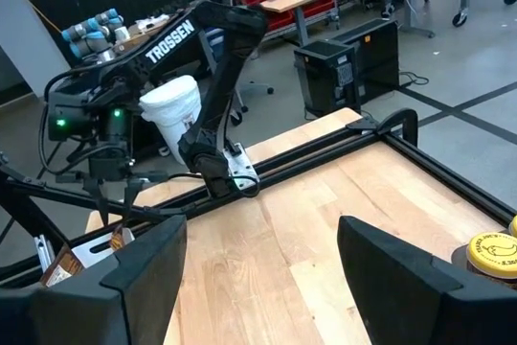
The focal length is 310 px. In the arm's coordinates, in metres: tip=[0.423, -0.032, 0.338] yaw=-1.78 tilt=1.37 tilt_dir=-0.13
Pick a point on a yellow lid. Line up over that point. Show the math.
Yellow lid: at (501, 255)
Going straight down, the gripper lands: below the image
Offset right in the image ≈ 0.176 m
Offset up in the image ≈ 0.126 m
Image right, in the arm's axes = (cos(yaw), sin(yaw)) = (cos(-1.78), sin(-1.78)) = (-0.208, -0.978)
Image up, in the arm's axes = (-sin(yaw), cos(yaw)) = (0.978, -0.208)
Move = offset right × image right + offset up × image up = 0.176 × (-0.208, -0.978) + 0.126 × (0.978, -0.208) = (0.087, -0.198) m
New position = tip + move = (0.423, -0.032) + (0.087, -0.198) = (0.510, -0.230) m
Length of the move = √(0.087² + (-0.198)²) = 0.216 m
Lined up to begin with (within 0.02 m)? 0.216 ≥ 0.02, so no
